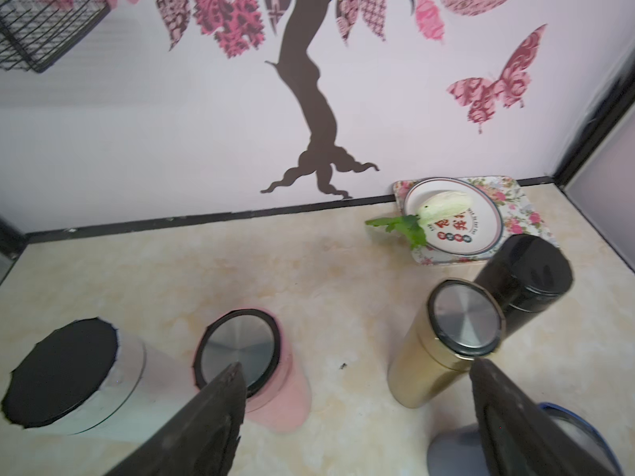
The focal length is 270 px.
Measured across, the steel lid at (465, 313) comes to 5.7cm.
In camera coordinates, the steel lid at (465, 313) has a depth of 20.9cm.
